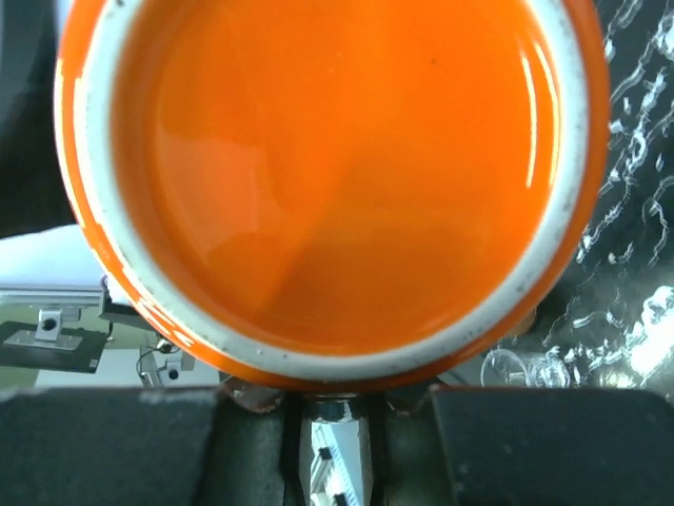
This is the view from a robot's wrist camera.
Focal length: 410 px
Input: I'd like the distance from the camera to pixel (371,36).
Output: Somewhere near 8.0 centimetres.
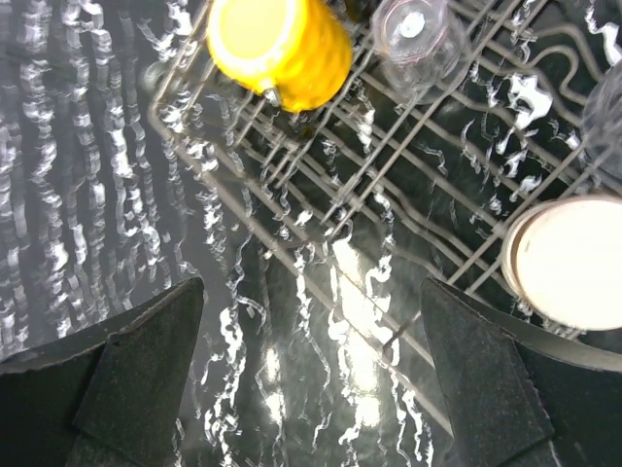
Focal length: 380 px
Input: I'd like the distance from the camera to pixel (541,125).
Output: Somewhere near 27.4 centimetres.
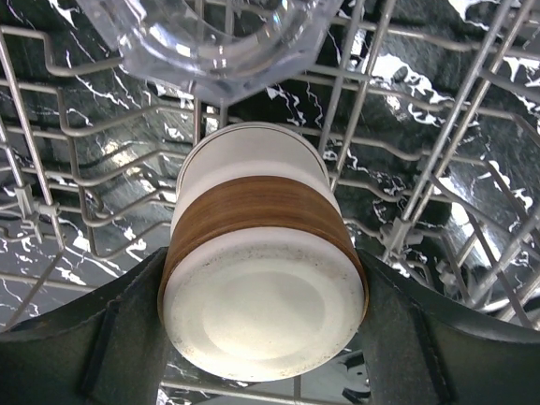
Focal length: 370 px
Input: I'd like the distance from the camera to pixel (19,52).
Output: Somewhere near 19.3 centimetres.
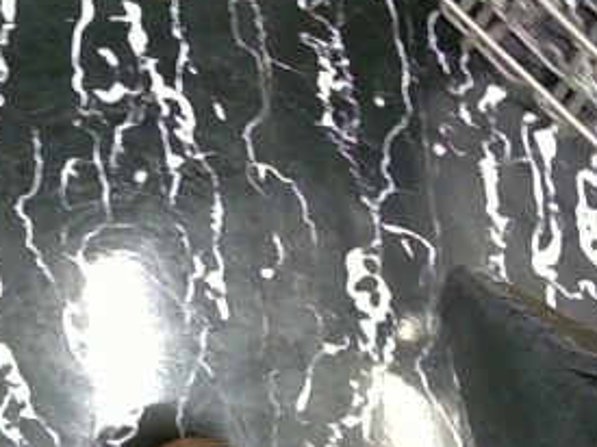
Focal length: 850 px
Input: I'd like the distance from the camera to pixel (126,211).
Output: Somewhere near 45.5 centimetres.
